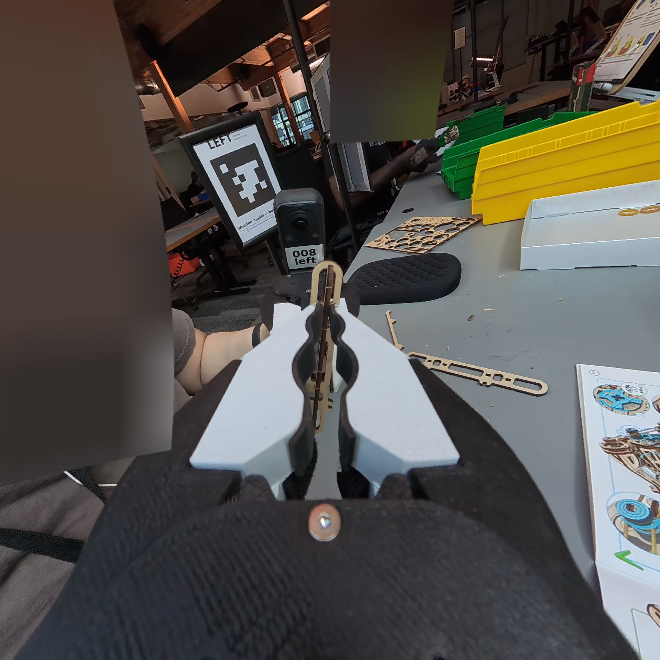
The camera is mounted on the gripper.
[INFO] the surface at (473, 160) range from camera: 654 millimetres
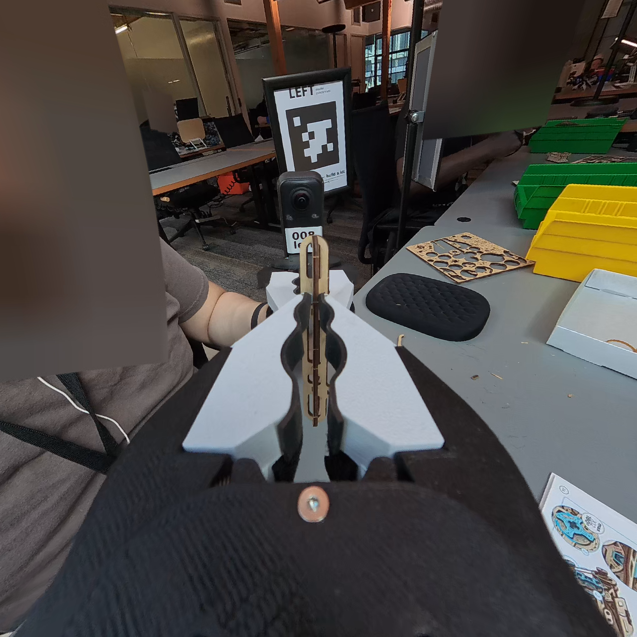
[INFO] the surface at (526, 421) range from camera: 284 millimetres
